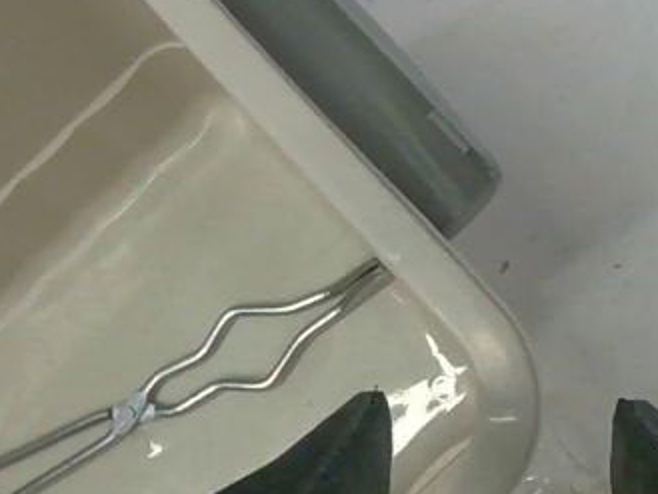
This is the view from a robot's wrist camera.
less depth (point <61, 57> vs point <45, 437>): point <61, 57>
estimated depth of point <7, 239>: 0.359 m
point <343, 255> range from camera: 0.346 m
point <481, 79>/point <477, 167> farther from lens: point <481, 79>
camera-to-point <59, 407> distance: 0.373 m
